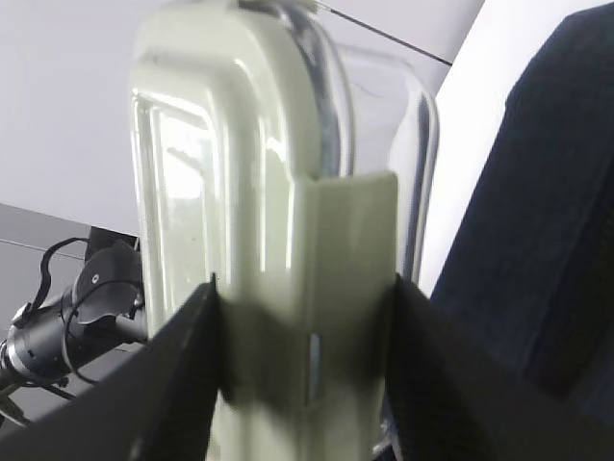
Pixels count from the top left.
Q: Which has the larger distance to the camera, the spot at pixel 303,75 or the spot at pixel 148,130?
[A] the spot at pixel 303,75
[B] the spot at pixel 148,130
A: B
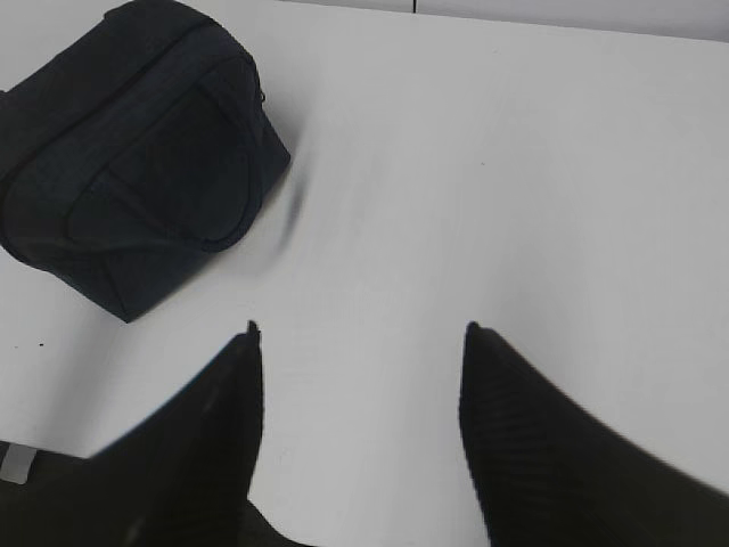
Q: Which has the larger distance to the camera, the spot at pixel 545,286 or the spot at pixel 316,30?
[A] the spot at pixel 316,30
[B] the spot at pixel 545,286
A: A
